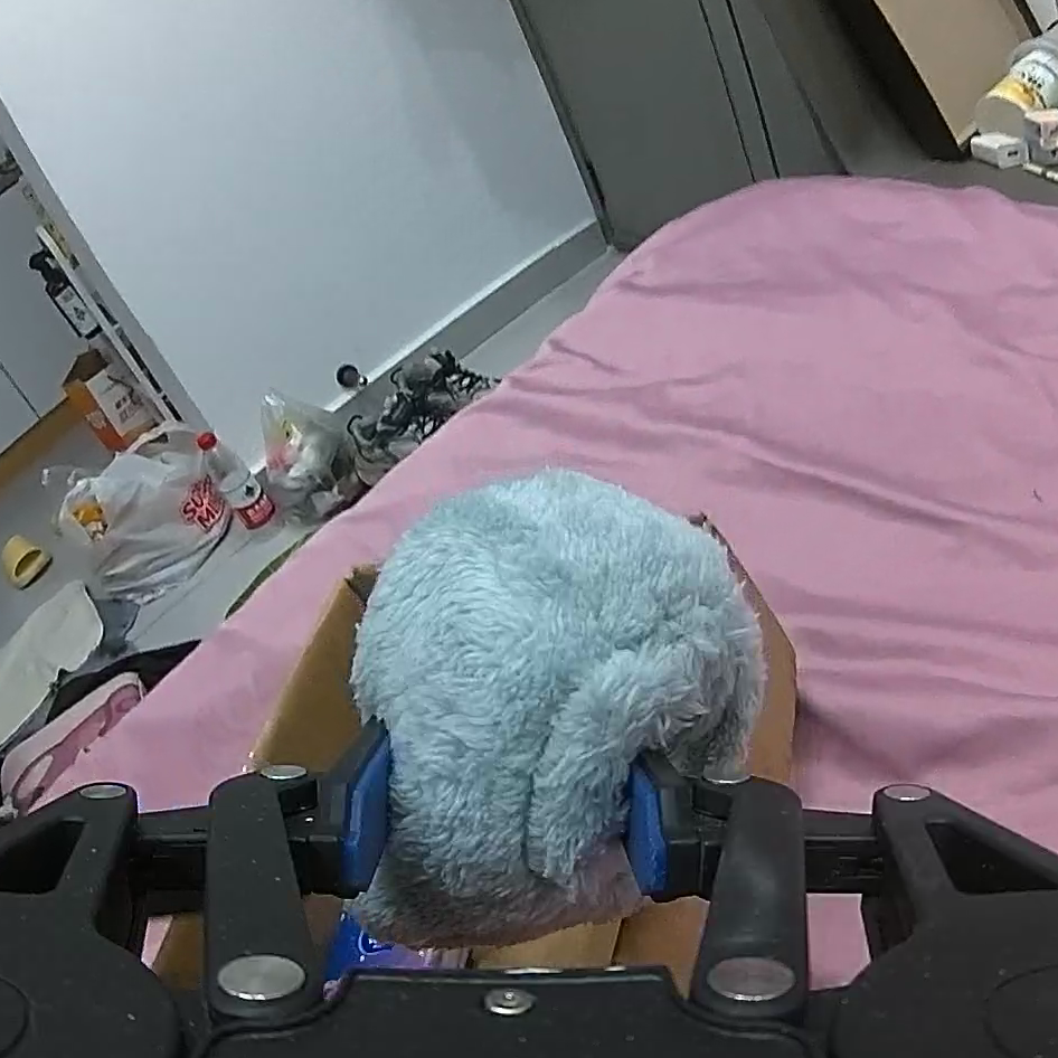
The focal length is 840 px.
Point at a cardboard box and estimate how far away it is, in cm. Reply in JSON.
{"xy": [313, 725], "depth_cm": 29.6}
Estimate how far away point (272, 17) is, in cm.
116.3
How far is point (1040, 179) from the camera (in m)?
0.549
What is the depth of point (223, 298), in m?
1.312
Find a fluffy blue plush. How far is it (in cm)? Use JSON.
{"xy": [549, 629], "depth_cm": 11.5}
